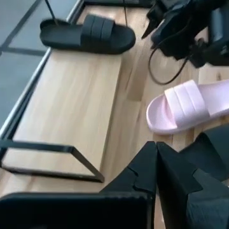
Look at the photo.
1. Determine if the end effector, advanced 50 centimeters along its pointing direction, would still be short of the shelf board at 75,95.
nope
2. In which direction and by how much should the end effector translate sideways to align with the shelf board at 75,95?
left 16.1 centimeters
